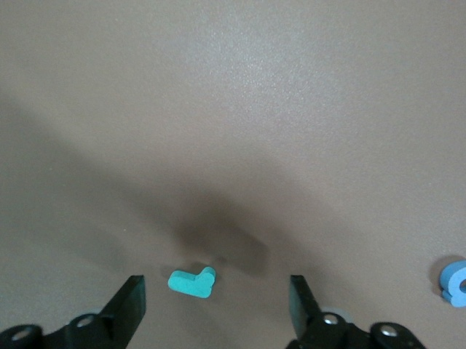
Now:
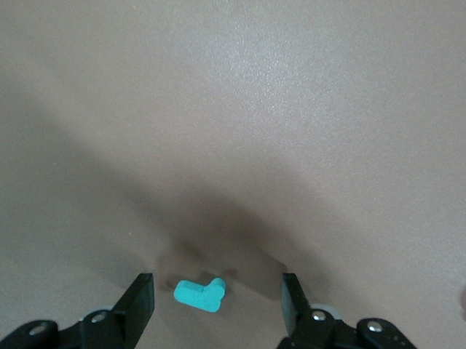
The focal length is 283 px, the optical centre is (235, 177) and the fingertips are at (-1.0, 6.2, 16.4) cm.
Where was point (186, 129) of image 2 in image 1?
[171, 131]
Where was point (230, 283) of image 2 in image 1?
[220, 271]
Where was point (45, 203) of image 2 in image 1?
[43, 205]
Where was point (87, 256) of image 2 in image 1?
[86, 252]
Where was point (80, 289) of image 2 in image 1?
[82, 284]
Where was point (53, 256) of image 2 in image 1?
[54, 254]
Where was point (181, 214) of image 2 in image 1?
[171, 209]
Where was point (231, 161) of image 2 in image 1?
[214, 158]
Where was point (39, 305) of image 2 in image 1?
[45, 302]
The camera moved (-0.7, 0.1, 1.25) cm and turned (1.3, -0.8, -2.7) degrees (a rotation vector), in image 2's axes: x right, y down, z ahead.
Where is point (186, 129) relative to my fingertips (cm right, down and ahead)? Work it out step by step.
Same point in image 1: (171, 131)
Lens distortion: small
Without the rotation = (171, 131) rotated by (-1.3, 0.8, 2.7) degrees = (177, 135)
Shift in x = 177 - 186 = -9 px, too small to triangulate
Depth by eye ≈ 14.5 cm
Right of the camera = (x - centre x) · depth / focal length = (186 - 235) · 14.5 / 283 = -2.5 cm
Down from the camera = (y - centre y) · depth / focal length = (129 - 177) · 14.5 / 283 = -2.5 cm
From the fingertips = (right, down, depth) - fingertips = (-2.5, -2.5, 14.5) - (-1.0, 6.2, 16.4) = (-1.5, -8.7, -1.9) cm
Between the fingers? no
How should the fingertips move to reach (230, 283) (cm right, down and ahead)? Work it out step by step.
Same point in image 1: (220, 271)
Lens distortion: small
Without the rotation = (220, 271) rotated by (-1.3, 0.8, 2.7) degrees = (219, 277)
Shift in x = 219 - 230 = -11 px
Pixels from centre = 219 - 235 = -16 px
Depth = (focal length · move right - pixels from centre · move ahead) / shift = (283 · (-0.7) - (-16) · 1.25) / (-11) = (-198.1 - (-20)) / (-11) = -178.1 / (-11) = 16.2 cm
Right of the camera = (x - centre x) · depth / focal length = (230 - 235) · 16.2 / 283 = -0.3 cm
Down from the camera = (y - centre y) · depth / focal length = (283 - 177) · 16.2 / 283 = 6.1 cm
From the fingertips = (right, down, depth) - fingertips = (-0.3, 6.1, 16.2) - (-1.0, 6.2, 16.4) = (0.7, -0.1, -0.2) cm
Between the fingers? yes
